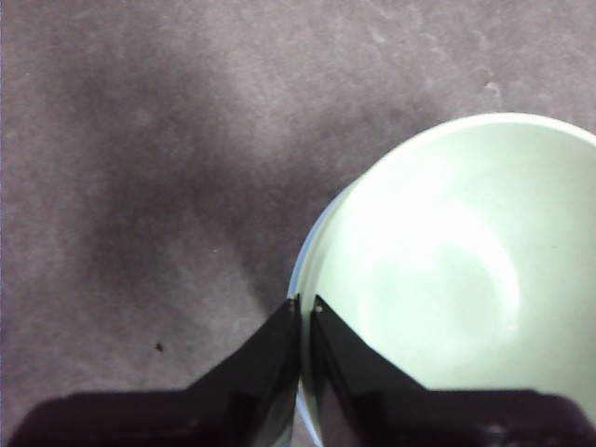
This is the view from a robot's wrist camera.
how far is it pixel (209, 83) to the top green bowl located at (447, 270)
149 mm.

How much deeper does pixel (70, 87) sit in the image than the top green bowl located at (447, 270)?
35 mm.

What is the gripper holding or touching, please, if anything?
The rim of the pale green bowl

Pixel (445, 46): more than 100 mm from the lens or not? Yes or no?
Yes.

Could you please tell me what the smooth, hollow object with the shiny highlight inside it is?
A pale green bowl

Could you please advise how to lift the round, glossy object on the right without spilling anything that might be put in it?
Grip it firmly by the edge and lift it slowly, keeping it level.

